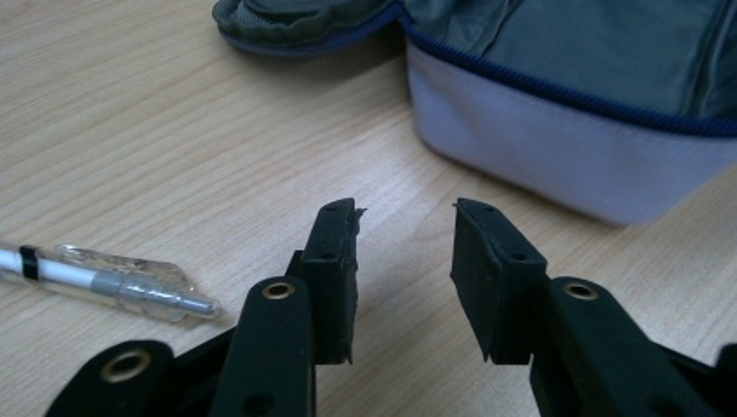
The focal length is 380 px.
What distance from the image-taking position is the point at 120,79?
0.17 meters

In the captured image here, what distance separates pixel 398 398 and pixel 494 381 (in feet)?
0.09

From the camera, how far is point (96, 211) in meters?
0.14

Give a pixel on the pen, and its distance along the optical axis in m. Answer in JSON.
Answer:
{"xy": [112, 282], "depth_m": 0.114}

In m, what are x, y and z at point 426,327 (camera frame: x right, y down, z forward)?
(0.018, 0.037, 0.118)

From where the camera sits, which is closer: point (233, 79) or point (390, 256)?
point (390, 256)

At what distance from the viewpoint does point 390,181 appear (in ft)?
0.48

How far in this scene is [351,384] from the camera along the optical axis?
0.11m

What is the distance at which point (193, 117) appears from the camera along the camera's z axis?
160 mm

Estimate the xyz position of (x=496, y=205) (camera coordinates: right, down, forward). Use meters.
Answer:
(0.048, -0.001, 0.141)

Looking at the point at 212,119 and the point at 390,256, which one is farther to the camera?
the point at 212,119

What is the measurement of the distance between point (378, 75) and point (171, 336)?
134mm

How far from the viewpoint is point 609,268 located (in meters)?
0.13

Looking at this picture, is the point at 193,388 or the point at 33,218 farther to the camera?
the point at 33,218

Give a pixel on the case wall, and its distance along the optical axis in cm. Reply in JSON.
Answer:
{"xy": [564, 148], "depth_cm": 13.2}

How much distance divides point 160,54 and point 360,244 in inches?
5.42

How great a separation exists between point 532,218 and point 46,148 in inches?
7.56

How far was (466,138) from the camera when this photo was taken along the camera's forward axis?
14.6 centimetres

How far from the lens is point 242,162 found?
0.15 m
